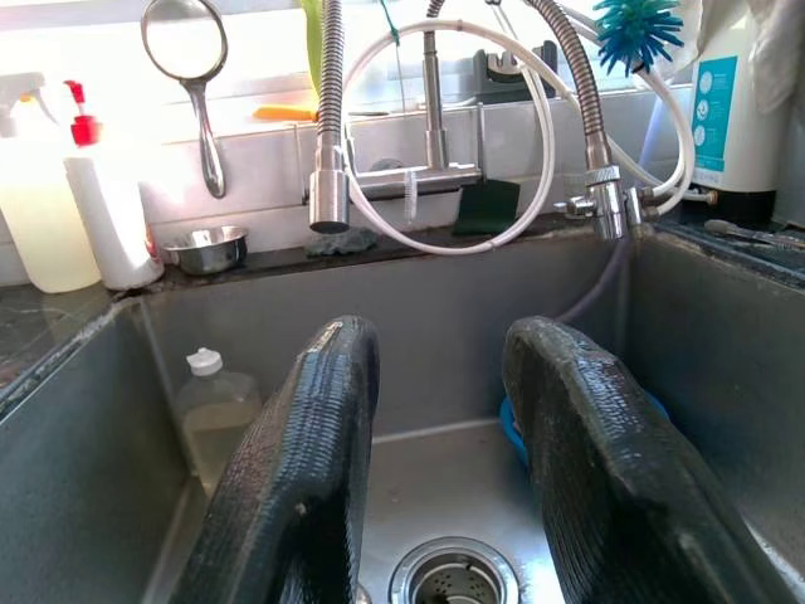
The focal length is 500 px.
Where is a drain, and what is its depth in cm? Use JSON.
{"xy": [450, 569], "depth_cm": 43.6}
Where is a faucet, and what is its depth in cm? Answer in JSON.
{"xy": [601, 201], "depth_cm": 35.9}
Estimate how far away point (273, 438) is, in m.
0.061
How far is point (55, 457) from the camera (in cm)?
33.1
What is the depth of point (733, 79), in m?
0.449
